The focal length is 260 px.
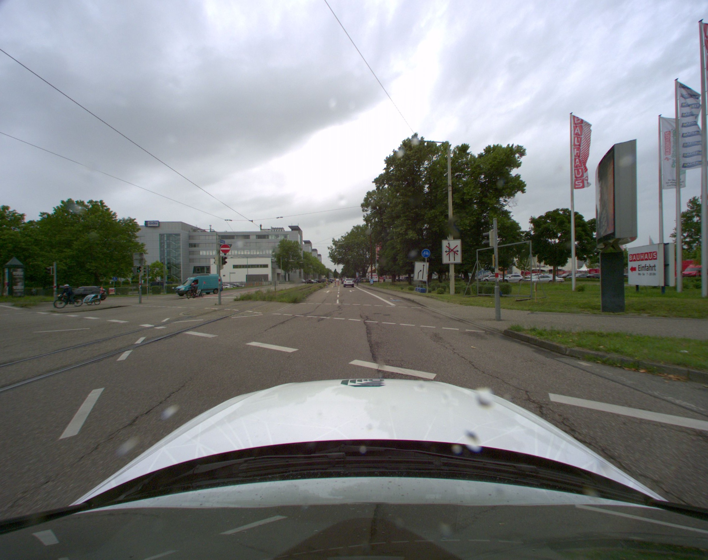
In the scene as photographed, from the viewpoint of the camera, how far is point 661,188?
1800 cm

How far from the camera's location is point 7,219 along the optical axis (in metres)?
38.1

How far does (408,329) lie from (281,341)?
138 inches

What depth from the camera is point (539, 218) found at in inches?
1169

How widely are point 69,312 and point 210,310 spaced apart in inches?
372

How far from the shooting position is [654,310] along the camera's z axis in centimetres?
905

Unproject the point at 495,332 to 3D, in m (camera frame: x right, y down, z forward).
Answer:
(3.68, 1.43, 7.15)

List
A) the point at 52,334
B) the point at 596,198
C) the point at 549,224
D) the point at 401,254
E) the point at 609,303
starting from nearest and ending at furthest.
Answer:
1. the point at 52,334
2. the point at 609,303
3. the point at 596,198
4. the point at 549,224
5. the point at 401,254

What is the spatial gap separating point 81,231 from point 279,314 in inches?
2024

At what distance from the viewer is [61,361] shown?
499 cm

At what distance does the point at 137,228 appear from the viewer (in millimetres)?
46273

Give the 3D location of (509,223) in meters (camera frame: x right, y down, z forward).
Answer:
(17.46, -6.27, 30.82)

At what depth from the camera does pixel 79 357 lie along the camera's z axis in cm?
527

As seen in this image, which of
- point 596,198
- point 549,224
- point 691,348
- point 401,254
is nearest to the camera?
point 691,348

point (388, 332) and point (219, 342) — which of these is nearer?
point (219, 342)

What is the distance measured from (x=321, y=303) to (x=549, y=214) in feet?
93.9

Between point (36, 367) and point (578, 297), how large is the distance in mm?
17457

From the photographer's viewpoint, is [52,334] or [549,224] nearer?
[52,334]

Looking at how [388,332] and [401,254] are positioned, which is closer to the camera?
[388,332]

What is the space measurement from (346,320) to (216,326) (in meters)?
4.13

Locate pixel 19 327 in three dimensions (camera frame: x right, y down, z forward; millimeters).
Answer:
(-11743, 1682, 9166)

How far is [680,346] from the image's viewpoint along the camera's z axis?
187 inches

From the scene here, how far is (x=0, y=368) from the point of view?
4.67 m
